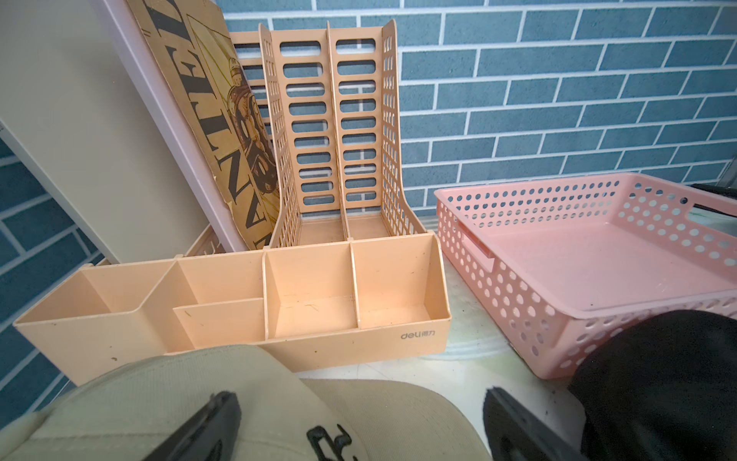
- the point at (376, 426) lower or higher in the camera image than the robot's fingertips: lower
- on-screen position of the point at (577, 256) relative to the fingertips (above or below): above
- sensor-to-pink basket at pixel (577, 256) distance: 37.4 cm
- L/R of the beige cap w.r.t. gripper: left
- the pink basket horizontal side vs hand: right
